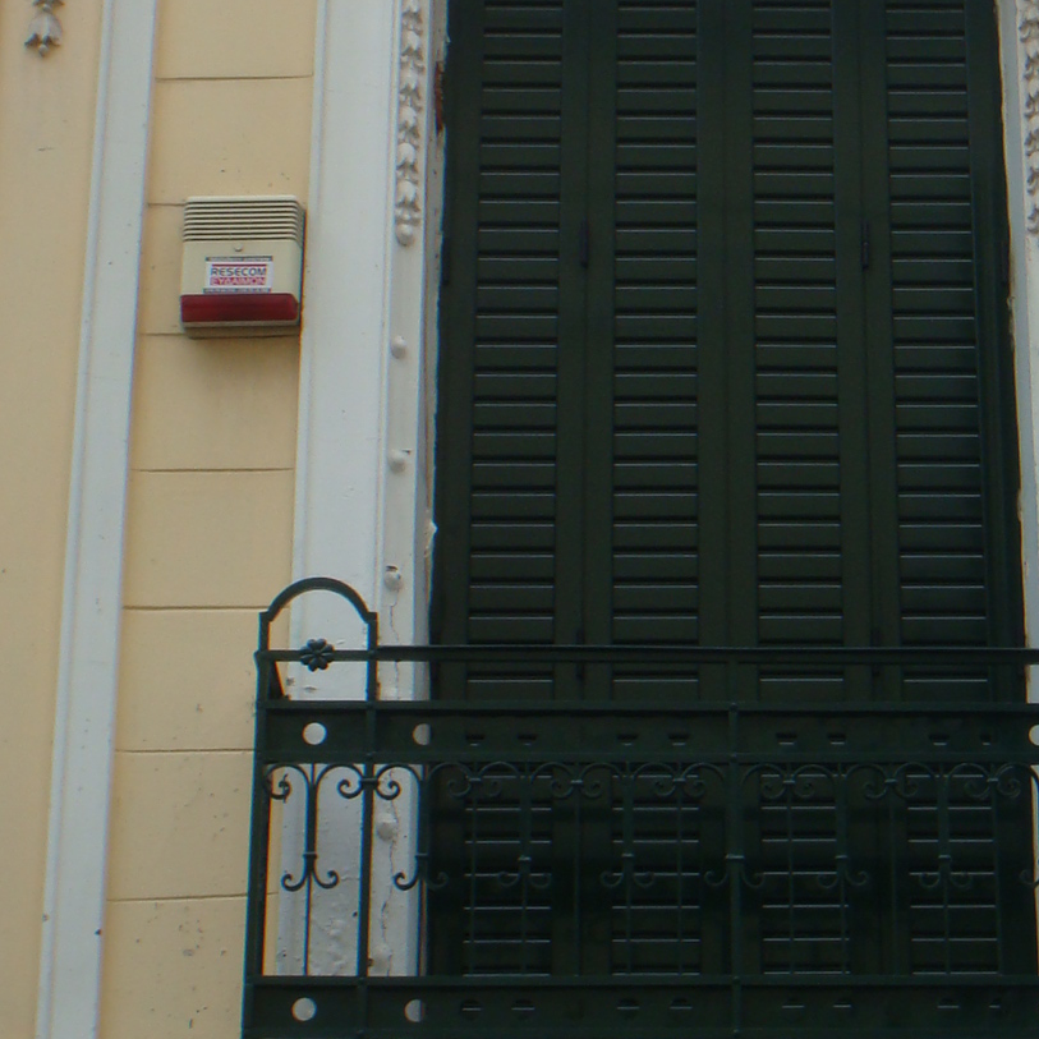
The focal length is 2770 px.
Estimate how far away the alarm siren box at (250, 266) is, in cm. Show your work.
Edges: (247, 197), (247, 335)
Real size ≈ 32.8 cm
Size in pixels = 335 - 197 = 138 px
Depth = focal length · real size / size in pixels = 2770 · 32.8 / 138 = 658.4 cm
